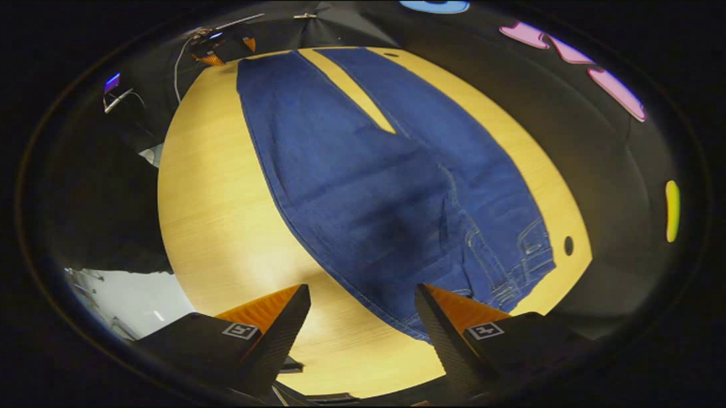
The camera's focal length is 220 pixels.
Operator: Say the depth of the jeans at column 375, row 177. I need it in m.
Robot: about 0.263 m
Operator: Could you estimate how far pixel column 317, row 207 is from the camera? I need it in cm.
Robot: about 23.4 cm
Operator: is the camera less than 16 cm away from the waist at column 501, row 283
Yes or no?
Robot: no
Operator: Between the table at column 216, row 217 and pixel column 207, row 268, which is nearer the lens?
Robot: pixel column 207, row 268
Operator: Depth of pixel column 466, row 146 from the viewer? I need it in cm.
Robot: about 32.6 cm
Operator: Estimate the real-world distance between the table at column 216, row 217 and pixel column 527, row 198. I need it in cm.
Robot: about 49.4 cm
